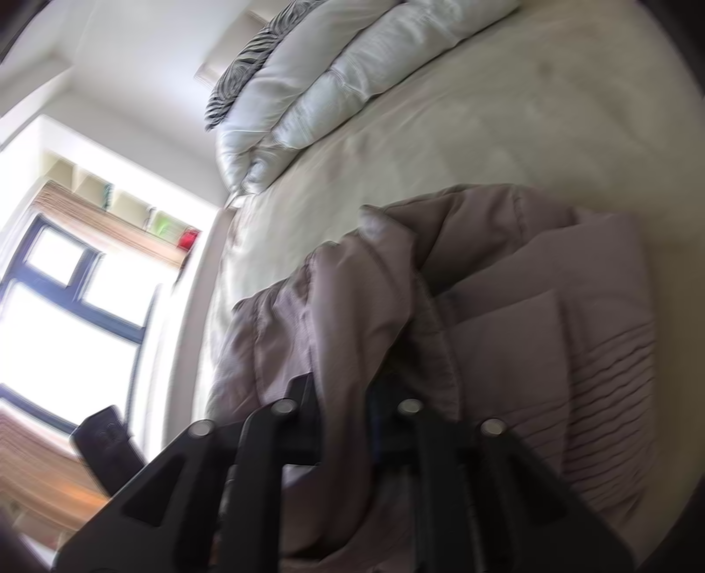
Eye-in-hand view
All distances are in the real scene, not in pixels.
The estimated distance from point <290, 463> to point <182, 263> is 2684 mm.
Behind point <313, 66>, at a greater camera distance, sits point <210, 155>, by 1397 mm.
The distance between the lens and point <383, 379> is 93 mm.
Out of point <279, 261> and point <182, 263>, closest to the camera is point <279, 261>.
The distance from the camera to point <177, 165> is 1689 mm.
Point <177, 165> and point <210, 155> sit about 297 mm from each other.
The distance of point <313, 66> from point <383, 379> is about 637 mm.
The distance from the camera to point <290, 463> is 64 mm.
